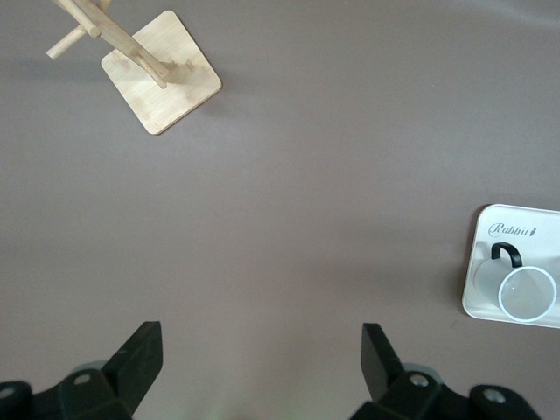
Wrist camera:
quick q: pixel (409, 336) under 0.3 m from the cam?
no
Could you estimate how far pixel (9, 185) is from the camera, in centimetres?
Around 63.5 cm.
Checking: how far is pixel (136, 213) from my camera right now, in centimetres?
Roughly 63.9 cm.
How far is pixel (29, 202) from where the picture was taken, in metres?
Estimated at 0.638 m.
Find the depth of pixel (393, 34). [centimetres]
Somewhere near 59.7 cm.
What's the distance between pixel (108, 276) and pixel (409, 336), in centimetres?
About 59.5 cm apart.
